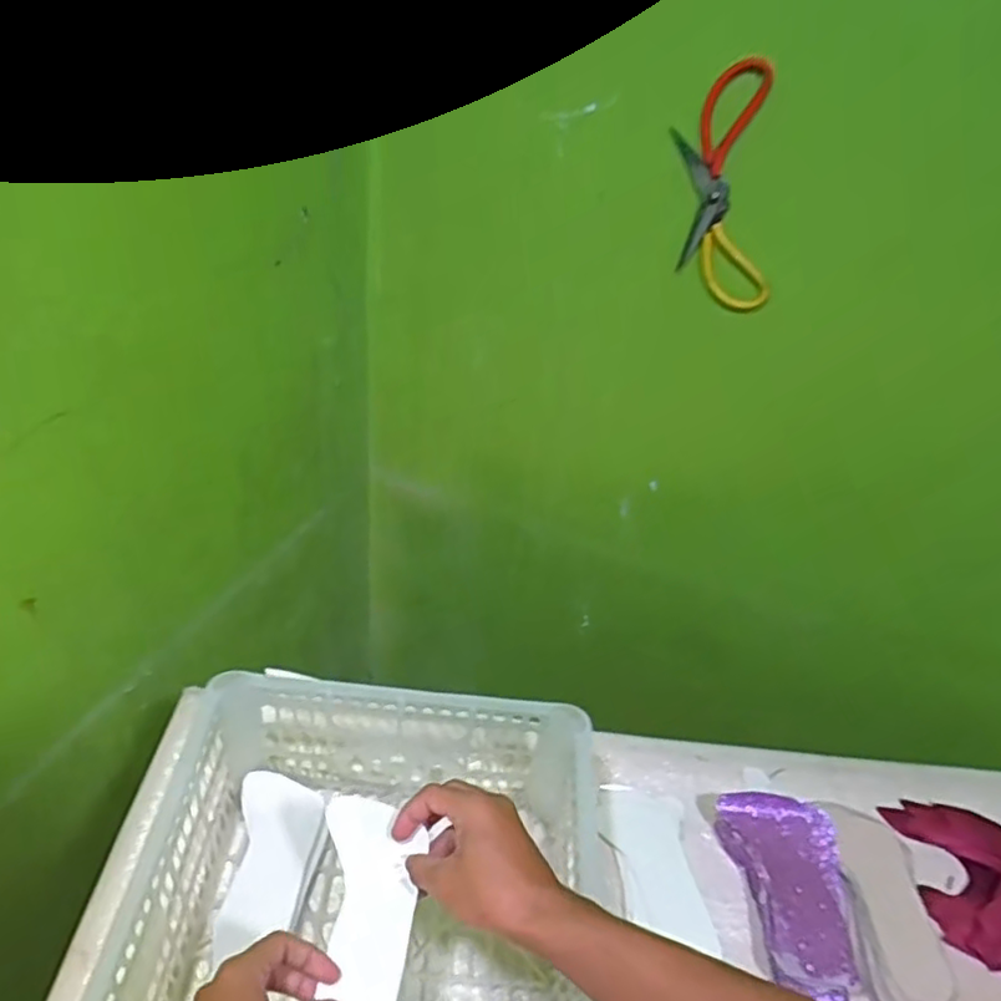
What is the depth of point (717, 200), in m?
0.859
